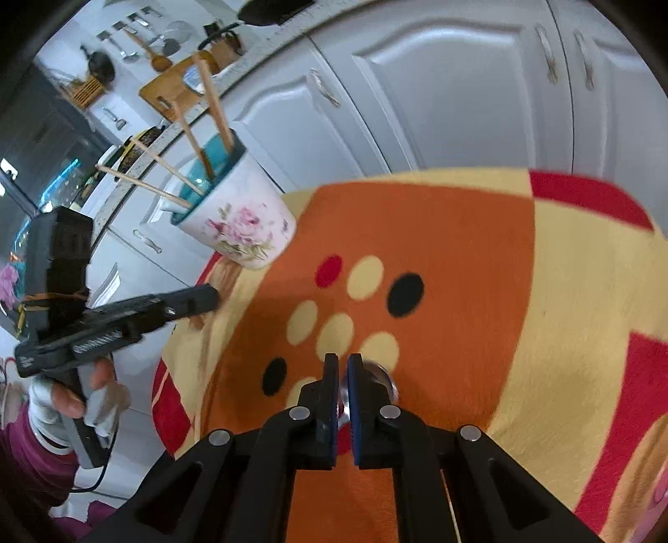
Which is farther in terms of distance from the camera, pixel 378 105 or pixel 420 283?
pixel 378 105

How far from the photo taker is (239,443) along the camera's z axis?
68 millimetres

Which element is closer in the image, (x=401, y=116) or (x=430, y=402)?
(x=430, y=402)

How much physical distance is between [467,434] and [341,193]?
0.285 meters

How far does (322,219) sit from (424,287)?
156 millimetres

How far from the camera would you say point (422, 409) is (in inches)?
5.44

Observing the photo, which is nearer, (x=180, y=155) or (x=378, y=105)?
(x=378, y=105)

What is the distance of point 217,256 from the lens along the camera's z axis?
39.4 cm

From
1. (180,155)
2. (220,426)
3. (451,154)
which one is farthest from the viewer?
(180,155)

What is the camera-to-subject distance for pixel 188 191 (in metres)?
0.270

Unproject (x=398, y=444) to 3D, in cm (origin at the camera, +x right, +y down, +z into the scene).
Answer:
(1.9, 4.5, 6.8)

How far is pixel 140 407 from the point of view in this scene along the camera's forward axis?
0.600m

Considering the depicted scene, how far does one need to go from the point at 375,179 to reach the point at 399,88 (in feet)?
0.935

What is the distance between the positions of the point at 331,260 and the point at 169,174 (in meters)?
0.647

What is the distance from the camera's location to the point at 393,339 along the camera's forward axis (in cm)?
17.2

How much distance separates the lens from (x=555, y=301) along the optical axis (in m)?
0.120

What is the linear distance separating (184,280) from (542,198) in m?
0.818

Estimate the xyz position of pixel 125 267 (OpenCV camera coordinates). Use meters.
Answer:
(-0.574, -0.079, 0.524)

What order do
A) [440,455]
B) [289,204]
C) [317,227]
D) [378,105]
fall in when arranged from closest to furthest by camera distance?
[440,455]
[317,227]
[289,204]
[378,105]

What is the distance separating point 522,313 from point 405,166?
53.0 centimetres

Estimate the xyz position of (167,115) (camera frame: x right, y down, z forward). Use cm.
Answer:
(-65.4, -69.7, 64.5)

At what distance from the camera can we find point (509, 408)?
0.363ft

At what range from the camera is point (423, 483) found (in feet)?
0.160
